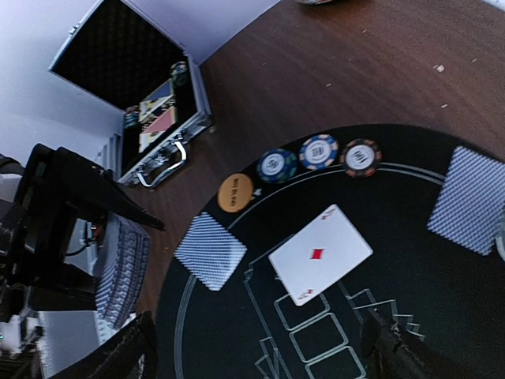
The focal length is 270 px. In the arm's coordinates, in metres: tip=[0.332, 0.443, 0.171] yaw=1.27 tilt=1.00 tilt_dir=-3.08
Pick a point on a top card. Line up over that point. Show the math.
Top card: at (328, 248)
Where the gripper would land: (344, 318)
Gap right in the image ≈ -0.008 m
Gap up in the image ≈ 0.067 m
Image right, in the arm's axes = (cos(yaw), sin(yaw)) = (cos(1.27), sin(1.27)) = (0.296, 0.955)
Image up, in the arm's axes = (-sin(yaw), cos(yaw)) = (-0.955, 0.296)
Move = gap right × image right + gap up × image up = -0.008 × (0.296, 0.955) + 0.067 × (-0.955, 0.296) = (-0.066, 0.012) m
Goal = tip + move = (0.332, 0.443) + (-0.066, 0.012) = (0.266, 0.455) m
Distance to move = √((-0.066)² + 0.012²) = 0.067 m
Already lined up (within 0.02 m)? 0.067 ≥ 0.02, so no
